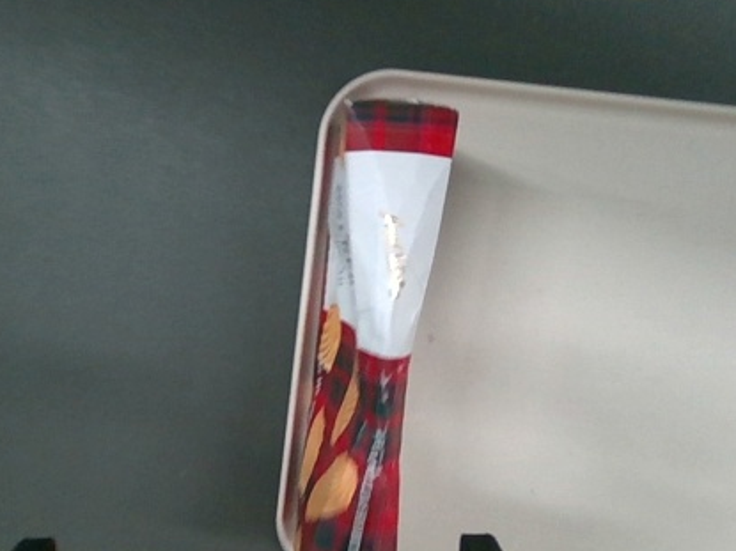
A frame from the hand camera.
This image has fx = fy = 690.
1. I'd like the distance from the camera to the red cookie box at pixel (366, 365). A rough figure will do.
0.26 m
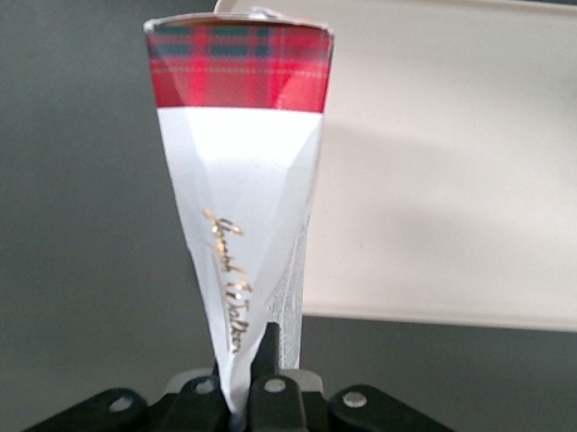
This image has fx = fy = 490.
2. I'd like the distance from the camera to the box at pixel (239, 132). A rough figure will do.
0.12 m
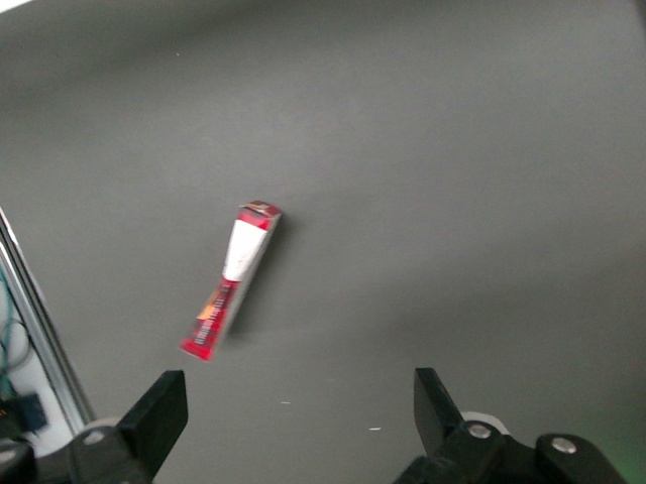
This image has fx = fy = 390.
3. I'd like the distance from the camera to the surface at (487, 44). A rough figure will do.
0.53 m
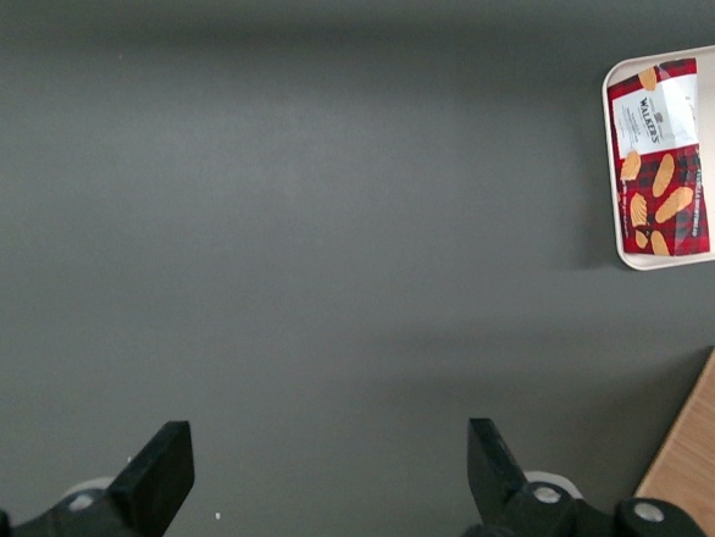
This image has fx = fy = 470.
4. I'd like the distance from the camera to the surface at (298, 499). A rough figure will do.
0.67 m
